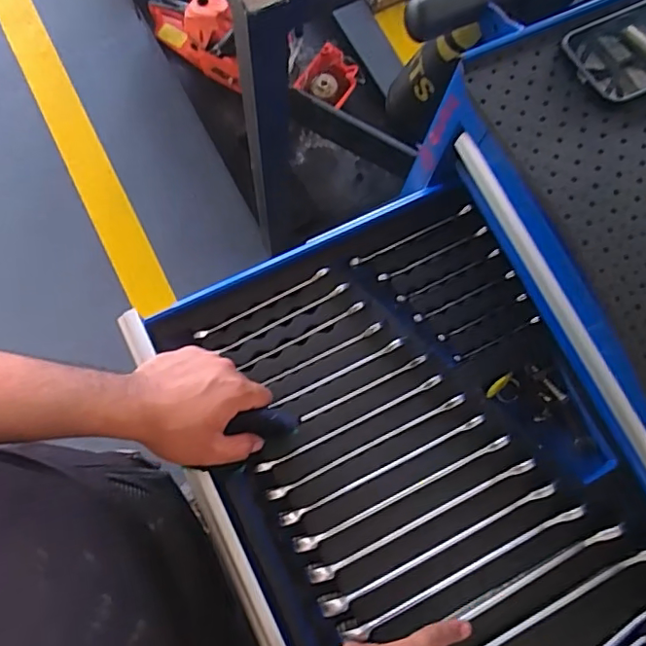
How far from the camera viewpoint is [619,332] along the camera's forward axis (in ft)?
1.298

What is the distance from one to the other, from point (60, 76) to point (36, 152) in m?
0.228

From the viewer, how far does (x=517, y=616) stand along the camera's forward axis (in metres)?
0.502

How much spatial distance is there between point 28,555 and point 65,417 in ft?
0.487

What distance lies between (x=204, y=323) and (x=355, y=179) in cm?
98.3

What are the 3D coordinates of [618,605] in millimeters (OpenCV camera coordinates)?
(271, 260, 509)

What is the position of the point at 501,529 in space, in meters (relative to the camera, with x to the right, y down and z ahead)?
(0.168, 0.195, 0.522)

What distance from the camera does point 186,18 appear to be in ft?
4.328

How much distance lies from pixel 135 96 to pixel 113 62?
0.161 meters

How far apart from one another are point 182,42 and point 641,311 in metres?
1.398

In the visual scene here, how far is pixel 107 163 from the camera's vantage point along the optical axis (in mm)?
1500

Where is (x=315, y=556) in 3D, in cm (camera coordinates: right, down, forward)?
(-0.7, 21.6, 51.3)

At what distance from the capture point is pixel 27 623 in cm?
25.5

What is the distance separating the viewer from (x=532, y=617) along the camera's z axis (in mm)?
502

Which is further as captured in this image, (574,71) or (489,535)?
(489,535)

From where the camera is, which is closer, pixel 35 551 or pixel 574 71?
pixel 35 551

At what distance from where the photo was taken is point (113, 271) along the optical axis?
153.7cm

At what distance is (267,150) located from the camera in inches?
44.80

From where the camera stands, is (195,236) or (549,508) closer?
(549,508)

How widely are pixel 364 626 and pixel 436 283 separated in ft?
1.092

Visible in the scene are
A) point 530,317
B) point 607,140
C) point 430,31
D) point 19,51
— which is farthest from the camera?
point 19,51

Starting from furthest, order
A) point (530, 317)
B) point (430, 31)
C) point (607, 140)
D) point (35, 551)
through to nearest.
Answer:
point (530, 317), point (430, 31), point (607, 140), point (35, 551)

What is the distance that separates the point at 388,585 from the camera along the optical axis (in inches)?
19.91
